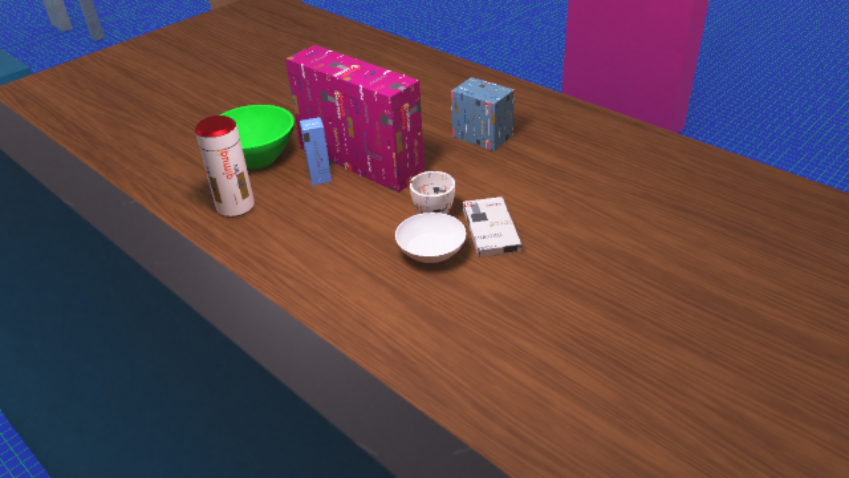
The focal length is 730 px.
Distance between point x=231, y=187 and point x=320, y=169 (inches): 5.3
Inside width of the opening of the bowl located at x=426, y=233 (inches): 3.4
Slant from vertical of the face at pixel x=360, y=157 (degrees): 0
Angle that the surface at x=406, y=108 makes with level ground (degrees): 90
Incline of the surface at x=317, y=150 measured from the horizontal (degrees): 90
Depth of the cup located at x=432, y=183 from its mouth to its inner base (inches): 1.6
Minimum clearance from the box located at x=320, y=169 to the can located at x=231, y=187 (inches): 3.4
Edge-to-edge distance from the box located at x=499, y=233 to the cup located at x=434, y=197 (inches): 0.6
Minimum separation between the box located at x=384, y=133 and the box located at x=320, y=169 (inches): 0.8
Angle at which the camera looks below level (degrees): 38
